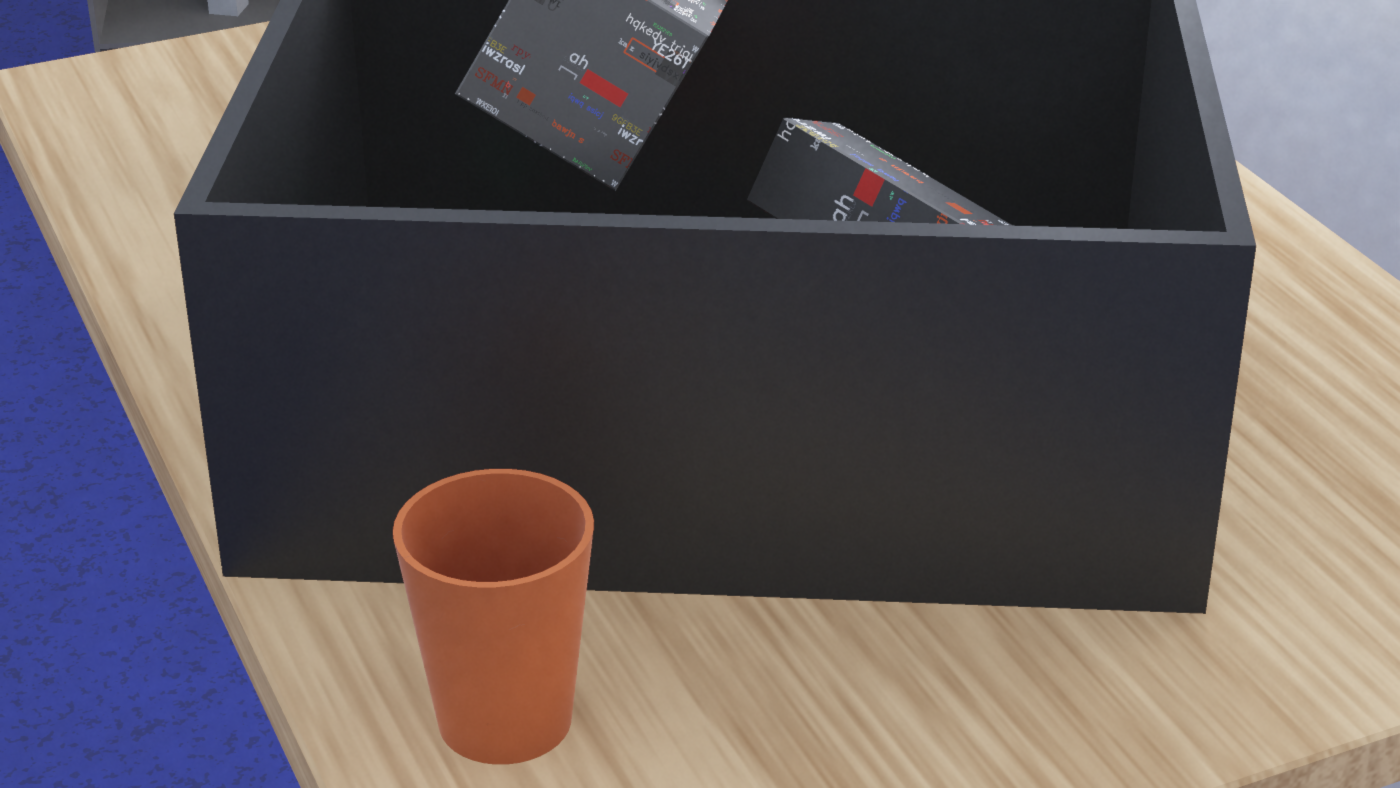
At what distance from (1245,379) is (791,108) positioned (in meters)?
0.254

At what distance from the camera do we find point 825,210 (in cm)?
103.5

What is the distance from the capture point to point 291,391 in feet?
3.170

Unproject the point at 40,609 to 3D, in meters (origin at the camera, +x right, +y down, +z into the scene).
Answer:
(-0.634, 0.207, 2.384)

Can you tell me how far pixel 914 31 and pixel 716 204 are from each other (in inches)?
5.32

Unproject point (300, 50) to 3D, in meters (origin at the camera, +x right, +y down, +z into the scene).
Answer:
(-0.175, -0.150, 1.087)

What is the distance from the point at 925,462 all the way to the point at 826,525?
0.049m

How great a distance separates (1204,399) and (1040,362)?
6.4 cm

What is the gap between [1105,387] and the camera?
3.087 ft

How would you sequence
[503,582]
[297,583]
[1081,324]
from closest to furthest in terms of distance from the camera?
[503,582] < [1081,324] < [297,583]

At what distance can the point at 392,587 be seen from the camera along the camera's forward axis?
3.321 feet

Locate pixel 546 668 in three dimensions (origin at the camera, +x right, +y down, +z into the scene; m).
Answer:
(-0.056, 0.099, 0.898)

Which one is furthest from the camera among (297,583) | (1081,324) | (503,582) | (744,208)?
(744,208)

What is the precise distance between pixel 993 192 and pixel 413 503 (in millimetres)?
430

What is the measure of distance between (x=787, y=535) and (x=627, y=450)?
0.074 metres

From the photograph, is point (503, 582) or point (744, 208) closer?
point (503, 582)

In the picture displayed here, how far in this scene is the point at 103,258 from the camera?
4.059 feet

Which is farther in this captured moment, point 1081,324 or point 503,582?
point 1081,324

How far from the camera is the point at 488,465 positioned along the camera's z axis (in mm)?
979

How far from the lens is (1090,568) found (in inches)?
38.89

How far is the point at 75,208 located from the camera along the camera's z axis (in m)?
1.281

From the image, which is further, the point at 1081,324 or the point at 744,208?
the point at 744,208

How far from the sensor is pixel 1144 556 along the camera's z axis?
983mm
